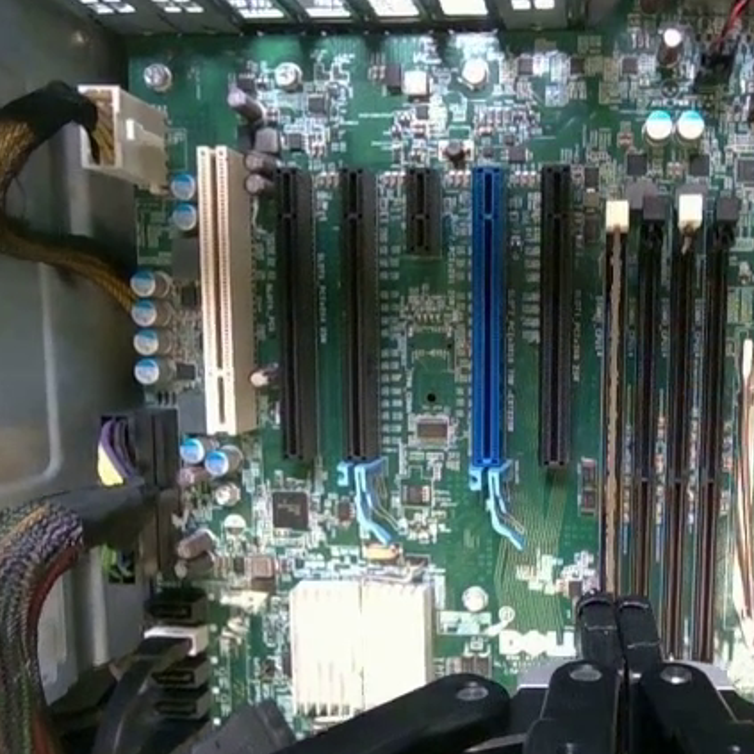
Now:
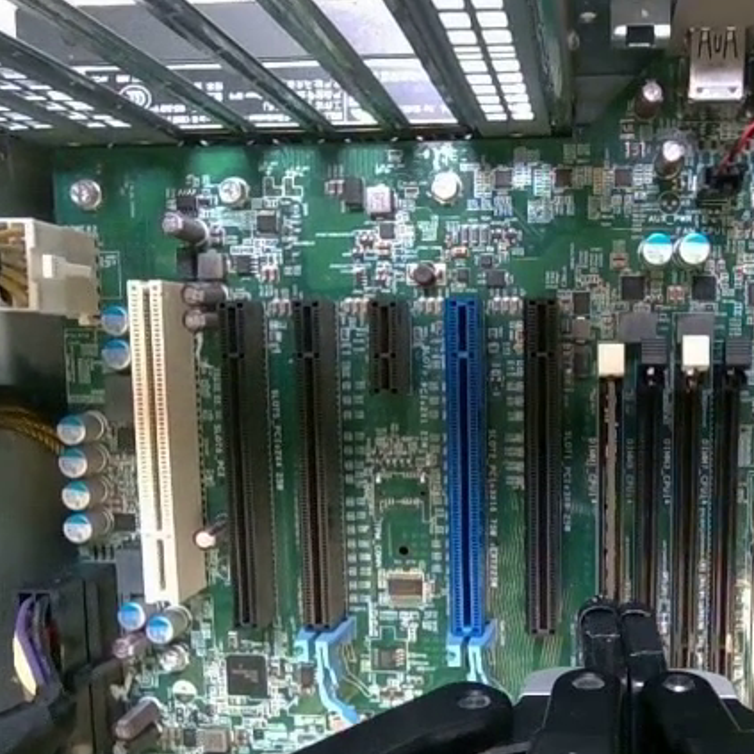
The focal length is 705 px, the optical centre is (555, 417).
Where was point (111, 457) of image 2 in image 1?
[175, 312]
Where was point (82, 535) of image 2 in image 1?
[151, 377]
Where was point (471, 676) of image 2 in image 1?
[490, 500]
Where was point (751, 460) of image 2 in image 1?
[738, 318]
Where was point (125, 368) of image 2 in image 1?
[192, 228]
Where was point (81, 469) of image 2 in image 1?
[151, 319]
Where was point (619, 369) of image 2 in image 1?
[624, 225]
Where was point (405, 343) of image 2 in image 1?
[437, 208]
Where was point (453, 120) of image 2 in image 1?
[484, 10]
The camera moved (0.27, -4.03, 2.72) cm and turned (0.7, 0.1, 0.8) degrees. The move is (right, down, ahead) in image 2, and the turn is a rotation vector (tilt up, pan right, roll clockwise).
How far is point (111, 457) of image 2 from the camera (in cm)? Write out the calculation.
Same point in image 1: (175, 312)
Lens distortion: small
Corrected for the turn = (175, 312) rotated by (-0.7, -0.1, -0.8) degrees = (173, 326)
Parallax in y = 326 - 457 = -131 px
Pixels from centre = 326 - 417 = -91 px
Depth = (focal length * move down - pixels from centre * move ahead) / parallax = (705 * (-4.03) - (-91) * 2.72) / (-131) = (-2841.15 - (-247.52)) / (-131) = -2593.63 / (-131) = 19.8 cm
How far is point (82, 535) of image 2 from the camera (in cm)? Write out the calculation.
Same point in image 1: (151, 377)
Lens distortion: small
Corrected for the turn = (151, 377) rotated by (-0.7, -0.1, -0.8) degrees = (149, 391)
Parallax in y = 391 - 535 = -144 px
Pixels from centre = 391 - 417 = -26 px
Depth = (focal length * move down - pixels from centre * move ahead) / parallax = (705 * (-4.03) - (-26) * 2.72) / (-144) = (-2841.15 - (-70.72)) / (-144) = -2770.43 / (-144) = 19.2 cm
